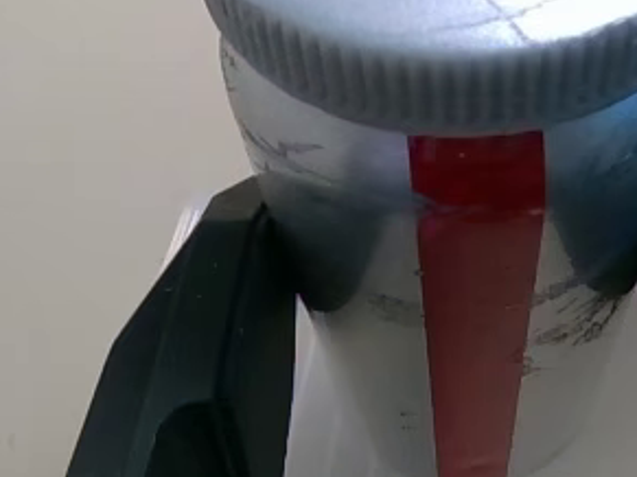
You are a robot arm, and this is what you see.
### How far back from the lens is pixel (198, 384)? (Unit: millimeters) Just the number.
84

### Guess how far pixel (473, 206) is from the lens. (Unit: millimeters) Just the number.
77

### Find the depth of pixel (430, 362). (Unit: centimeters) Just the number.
10.3

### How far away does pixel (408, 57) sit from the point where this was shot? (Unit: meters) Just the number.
0.062

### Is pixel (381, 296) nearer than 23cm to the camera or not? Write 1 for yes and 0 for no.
1

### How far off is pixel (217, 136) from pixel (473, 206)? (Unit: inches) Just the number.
10.8

